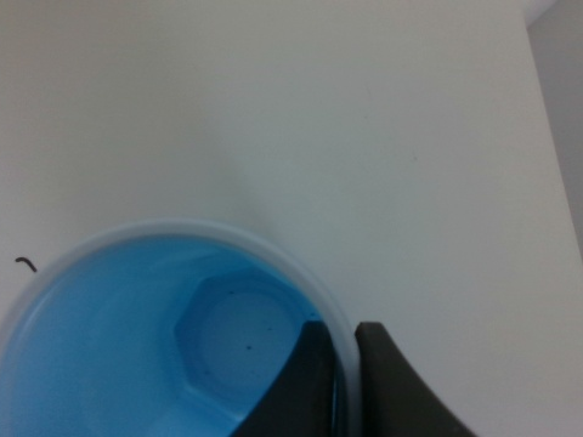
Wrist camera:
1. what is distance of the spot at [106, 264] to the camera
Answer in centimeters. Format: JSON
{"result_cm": 18.2}
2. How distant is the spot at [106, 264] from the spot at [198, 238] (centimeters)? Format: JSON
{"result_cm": 3.1}
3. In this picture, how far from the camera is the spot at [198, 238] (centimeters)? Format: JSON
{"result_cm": 19.4}
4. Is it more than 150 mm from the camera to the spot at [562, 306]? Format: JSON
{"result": true}
